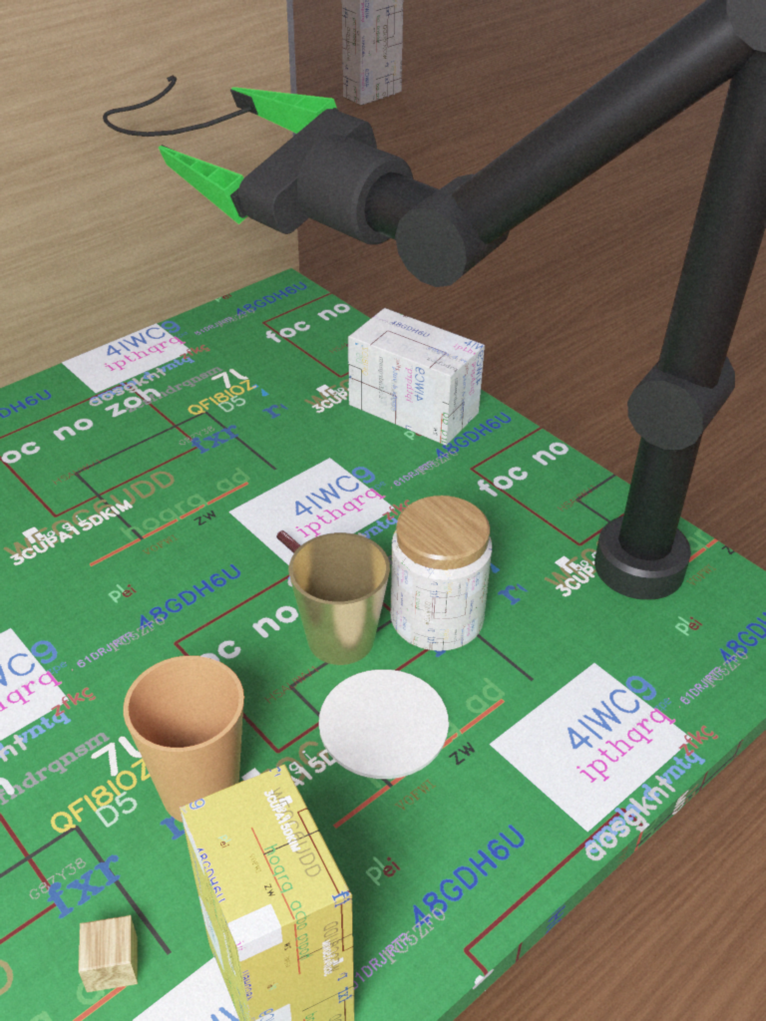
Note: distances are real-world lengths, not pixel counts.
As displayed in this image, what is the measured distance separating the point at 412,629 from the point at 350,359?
333mm

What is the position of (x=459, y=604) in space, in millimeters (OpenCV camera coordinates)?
(59, 73, 834)

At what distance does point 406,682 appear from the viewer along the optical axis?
84.6 cm

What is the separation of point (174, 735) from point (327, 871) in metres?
0.245

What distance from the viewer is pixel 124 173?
1.098 m

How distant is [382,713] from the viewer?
82.3cm

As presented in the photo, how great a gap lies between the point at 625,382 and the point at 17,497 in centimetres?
149.5

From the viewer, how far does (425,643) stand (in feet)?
2.836

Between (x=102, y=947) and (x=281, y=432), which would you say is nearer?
(x=102, y=947)

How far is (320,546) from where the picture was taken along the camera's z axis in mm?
854

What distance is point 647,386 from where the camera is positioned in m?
0.789

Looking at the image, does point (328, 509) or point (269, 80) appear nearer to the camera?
point (328, 509)

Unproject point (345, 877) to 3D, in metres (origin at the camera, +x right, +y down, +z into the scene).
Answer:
(-0.025, 0.249, 0.727)

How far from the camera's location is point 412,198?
777 mm

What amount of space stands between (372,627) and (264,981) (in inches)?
12.81

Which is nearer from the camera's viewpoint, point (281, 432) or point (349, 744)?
point (349, 744)

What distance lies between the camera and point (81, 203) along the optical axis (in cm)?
108.3
